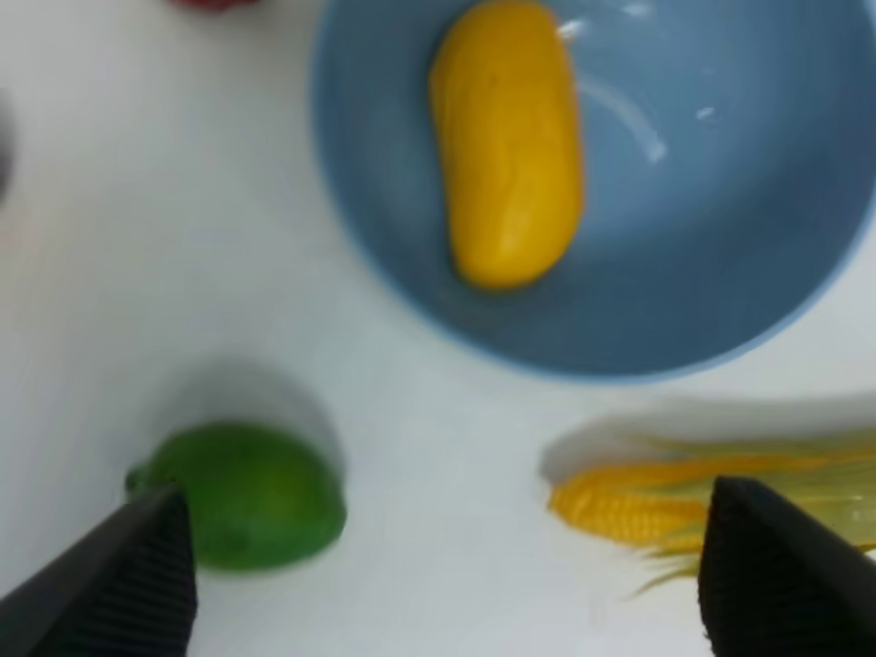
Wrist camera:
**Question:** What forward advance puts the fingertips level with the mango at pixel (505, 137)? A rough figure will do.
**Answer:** 19 centimetres.

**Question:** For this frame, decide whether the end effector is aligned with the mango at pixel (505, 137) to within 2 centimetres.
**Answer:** Nope.

